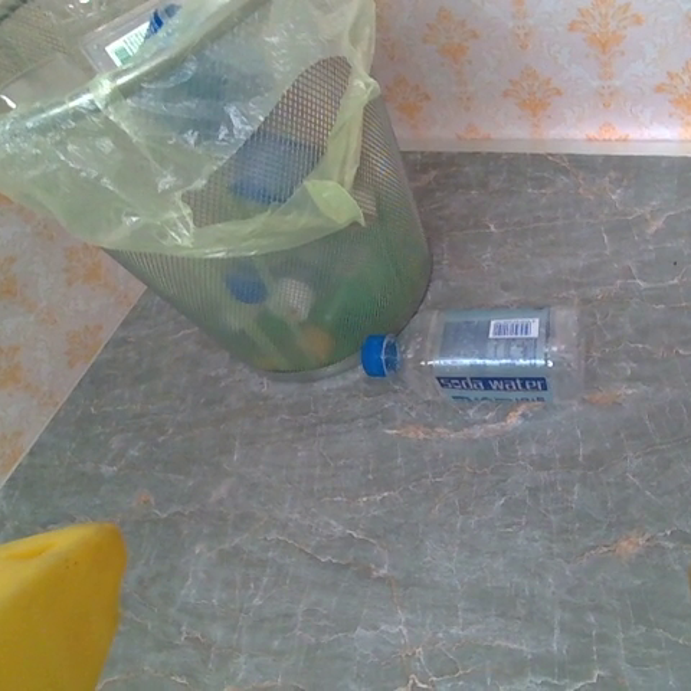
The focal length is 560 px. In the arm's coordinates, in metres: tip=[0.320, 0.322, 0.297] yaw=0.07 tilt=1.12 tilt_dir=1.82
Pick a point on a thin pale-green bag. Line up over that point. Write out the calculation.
Thin pale-green bag: at (173, 159)
Where the gripper would land: below the picture
Gap right in the picture ~ -0.124 m
Gap up in the picture ~ 0.192 m
Picture right, in the arm's axes = (cos(yaw), sin(yaw)) = (cos(0.07), sin(0.07)) = (0.998, 0.070)
Picture up, in the arm's axes = (-sin(yaw), cos(yaw)) = (-0.070, 0.998)
Move = gap right * picture right + gap up * picture up = -0.124 * (0.998, 0.070) + 0.192 * (-0.070, 0.998) = (-0.137, 0.183) m
Goal = tip + move = (0.320, 0.322) + (-0.137, 0.183) = (0.183, 0.505) m
Length of the move = sqrt((-0.137)**2 + 0.183**2) = 0.229 m
Lined up before moving (within 0.02 m)? 0.229 >= 0.02, so no
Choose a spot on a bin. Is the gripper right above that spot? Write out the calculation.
Bin: at (288, 245)
Where the gripper would land: below the picture
Gap right in the picture ~ -0.117 m
Gap up in the picture ~ 0.219 m
Picture right, in the arm's axes = (cos(yaw), sin(yaw)) = (cos(0.07), sin(0.07)) = (0.998, 0.070)
Picture up, in the arm's axes = (-sin(yaw), cos(yaw)) = (-0.070, 0.998)
Move = gap right * picture right + gap up * picture up = -0.117 * (0.998, 0.070) + 0.219 * (-0.070, 0.998) = (-0.132, 0.210) m
Goal = tip + move = (0.320, 0.322) + (-0.132, 0.210) = (0.188, 0.532) m
Length of the move = sqrt((-0.132)**2 + 0.210**2) = 0.248 m
Lined up (within 0.02 m)? 0.248 >= 0.02, so no
